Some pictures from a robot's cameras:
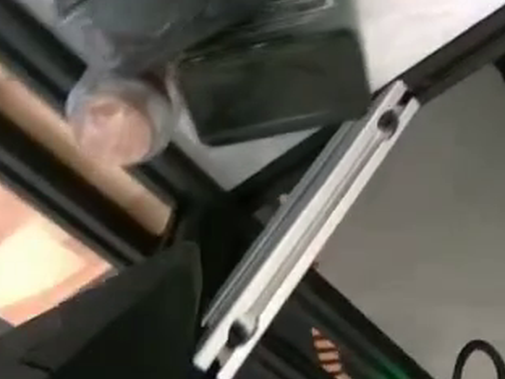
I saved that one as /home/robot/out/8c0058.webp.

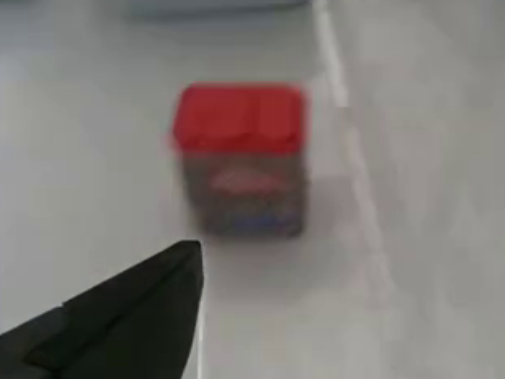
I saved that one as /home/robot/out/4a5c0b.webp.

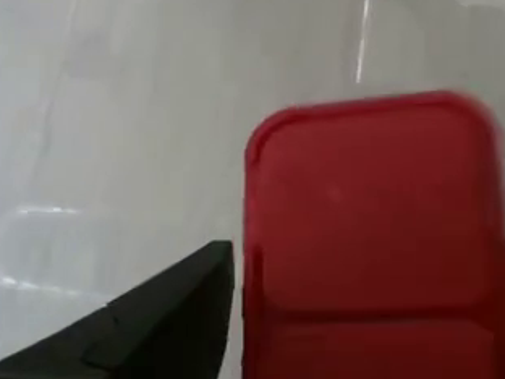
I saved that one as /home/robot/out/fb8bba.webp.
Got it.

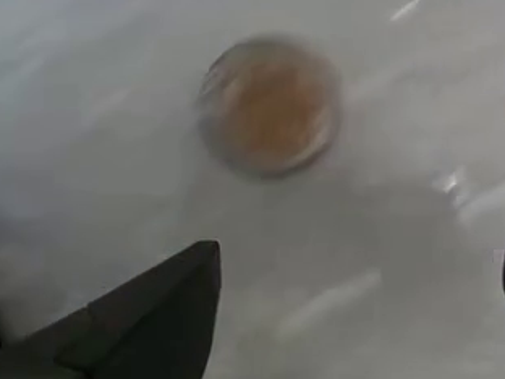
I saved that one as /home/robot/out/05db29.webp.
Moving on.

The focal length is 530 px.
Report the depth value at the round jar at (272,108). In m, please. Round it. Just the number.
0.18
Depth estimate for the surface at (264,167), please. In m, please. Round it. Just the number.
0.19
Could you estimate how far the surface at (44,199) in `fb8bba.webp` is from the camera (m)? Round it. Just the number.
0.21
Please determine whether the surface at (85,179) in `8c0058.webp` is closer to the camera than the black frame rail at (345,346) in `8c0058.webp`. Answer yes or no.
Yes
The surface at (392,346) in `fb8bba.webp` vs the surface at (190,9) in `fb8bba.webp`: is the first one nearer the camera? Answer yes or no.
Yes
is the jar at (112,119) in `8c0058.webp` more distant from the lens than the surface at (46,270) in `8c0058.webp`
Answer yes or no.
No
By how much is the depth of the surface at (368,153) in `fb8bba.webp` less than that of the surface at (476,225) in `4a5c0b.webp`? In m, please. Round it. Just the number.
0.22
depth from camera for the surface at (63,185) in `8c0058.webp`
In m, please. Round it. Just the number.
0.28
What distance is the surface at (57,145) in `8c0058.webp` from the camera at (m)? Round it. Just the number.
0.28
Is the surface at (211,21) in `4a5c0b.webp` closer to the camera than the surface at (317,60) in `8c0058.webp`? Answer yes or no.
No
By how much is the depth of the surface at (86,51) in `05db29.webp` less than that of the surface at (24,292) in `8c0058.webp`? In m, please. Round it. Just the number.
0.15
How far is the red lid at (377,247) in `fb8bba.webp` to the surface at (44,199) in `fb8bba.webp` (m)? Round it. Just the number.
0.16
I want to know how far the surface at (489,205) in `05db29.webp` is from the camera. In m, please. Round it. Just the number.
0.19
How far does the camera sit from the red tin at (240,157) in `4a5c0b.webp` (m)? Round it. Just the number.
0.25
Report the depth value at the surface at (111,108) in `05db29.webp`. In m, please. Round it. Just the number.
0.20
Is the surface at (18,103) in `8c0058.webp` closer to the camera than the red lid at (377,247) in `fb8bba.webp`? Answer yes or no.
No
